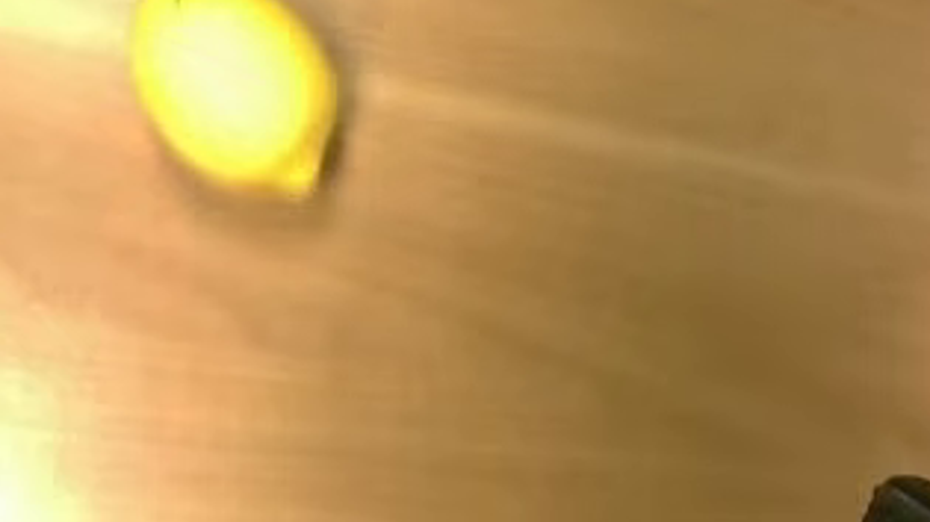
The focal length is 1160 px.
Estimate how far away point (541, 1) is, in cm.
34.8
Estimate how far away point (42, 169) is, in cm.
33.3
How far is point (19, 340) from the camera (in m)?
0.324
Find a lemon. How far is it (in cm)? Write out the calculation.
Location: (228, 84)
Edge pixels: (171, 148), (299, 20)
Size in pixels = √((299 - 171)² + (148 - 20)²) = 181 px
Physical size ≈ 4.7 cm
Depth = focal length · physical size / size in pixels = 1160 · 4.7 / 181 = 30.1 cm
